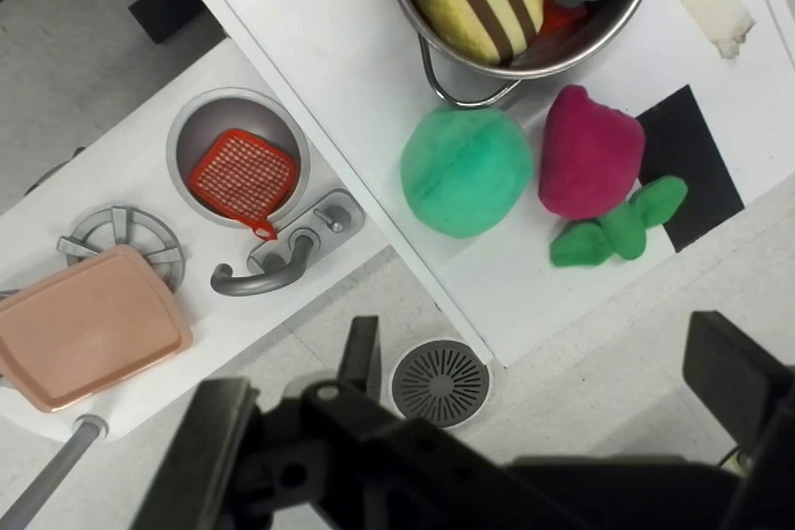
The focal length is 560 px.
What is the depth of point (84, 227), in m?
0.660
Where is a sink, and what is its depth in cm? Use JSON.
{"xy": [173, 157], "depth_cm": 65.3}
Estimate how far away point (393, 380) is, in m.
1.256
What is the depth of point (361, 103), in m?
0.304
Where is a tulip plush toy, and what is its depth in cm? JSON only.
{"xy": [591, 157], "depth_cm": 28.4}
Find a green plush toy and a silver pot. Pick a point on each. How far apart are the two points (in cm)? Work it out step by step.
Green plush toy: pixel (465, 173), depth ~ 26.4 cm
Silver pot: pixel (530, 75), depth ~ 25.9 cm
Difference across the image ~ 5.3 cm
Depth difference = 26.4 - 25.9 = 0.5 cm
Total distance = sqrt(difference across the image**2 + depth difference**2) = sqrt(5.3**2 + 0.5**2) = 5.3 cm
